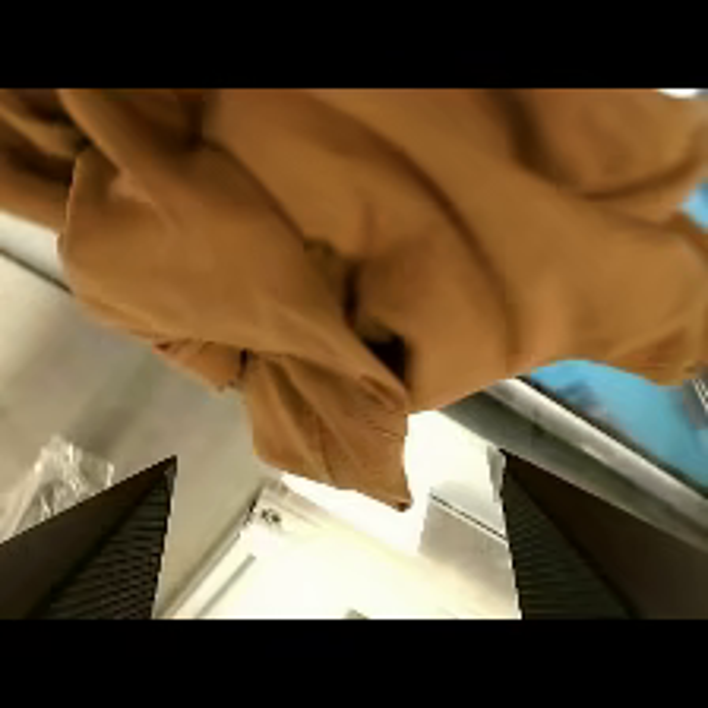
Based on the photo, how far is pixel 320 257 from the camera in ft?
0.789

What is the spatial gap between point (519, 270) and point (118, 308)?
0.438ft

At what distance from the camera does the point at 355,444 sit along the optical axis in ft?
0.958

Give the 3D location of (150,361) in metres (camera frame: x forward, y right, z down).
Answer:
(0.364, -0.087, -0.002)

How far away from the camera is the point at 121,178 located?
23.6cm

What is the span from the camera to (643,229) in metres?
0.239

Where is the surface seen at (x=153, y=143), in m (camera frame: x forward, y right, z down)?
(0.226, -0.053, -0.066)

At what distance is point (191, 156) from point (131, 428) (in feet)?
0.646

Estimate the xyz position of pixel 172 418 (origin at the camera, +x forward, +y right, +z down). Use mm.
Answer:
(380, -79, 27)

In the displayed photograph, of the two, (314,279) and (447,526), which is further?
(447,526)

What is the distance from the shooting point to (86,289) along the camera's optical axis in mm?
255

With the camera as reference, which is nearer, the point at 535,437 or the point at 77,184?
the point at 77,184

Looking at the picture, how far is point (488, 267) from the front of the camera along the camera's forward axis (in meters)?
0.238

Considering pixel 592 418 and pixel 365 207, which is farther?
pixel 592 418

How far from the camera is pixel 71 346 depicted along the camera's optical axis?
14.58 inches

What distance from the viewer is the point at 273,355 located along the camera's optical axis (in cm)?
28.9

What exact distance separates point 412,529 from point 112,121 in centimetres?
24.5

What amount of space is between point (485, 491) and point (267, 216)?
0.626 ft

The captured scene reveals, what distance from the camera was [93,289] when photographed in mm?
253

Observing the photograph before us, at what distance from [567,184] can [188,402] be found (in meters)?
0.214

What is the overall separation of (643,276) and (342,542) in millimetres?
217
